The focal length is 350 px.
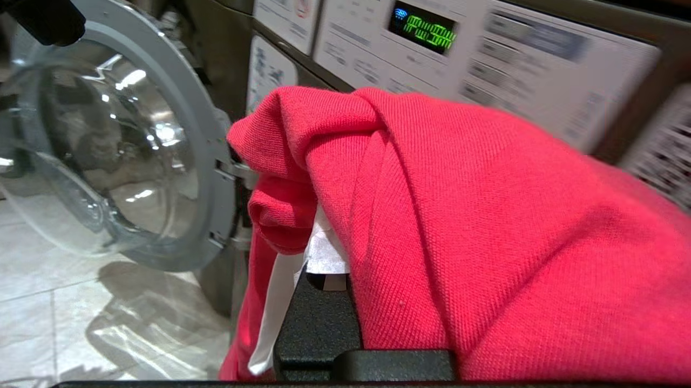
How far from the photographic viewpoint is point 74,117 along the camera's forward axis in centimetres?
59.0

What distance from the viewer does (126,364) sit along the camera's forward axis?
95.3 cm

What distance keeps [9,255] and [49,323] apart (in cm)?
32.2

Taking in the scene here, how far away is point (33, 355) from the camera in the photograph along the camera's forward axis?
91.4 centimetres

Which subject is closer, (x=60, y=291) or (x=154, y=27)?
(x=154, y=27)

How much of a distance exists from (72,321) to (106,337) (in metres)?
0.115

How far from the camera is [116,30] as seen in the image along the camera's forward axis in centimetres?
51.6

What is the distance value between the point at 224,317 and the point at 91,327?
1.208 ft

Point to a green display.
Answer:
[424, 32]

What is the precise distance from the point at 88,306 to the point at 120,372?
0.837ft

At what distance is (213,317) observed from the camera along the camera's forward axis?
1124 mm

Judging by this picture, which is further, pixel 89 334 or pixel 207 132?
pixel 89 334

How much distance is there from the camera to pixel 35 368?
35.11 inches

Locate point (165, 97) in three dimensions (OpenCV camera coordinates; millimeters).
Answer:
(-285, -153, 541)

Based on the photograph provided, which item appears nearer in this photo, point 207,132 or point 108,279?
point 207,132

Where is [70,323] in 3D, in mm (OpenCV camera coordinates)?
(-803, 374, 998)

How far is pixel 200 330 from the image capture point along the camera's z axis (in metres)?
1.082

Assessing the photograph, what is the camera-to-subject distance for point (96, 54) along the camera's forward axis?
542 millimetres
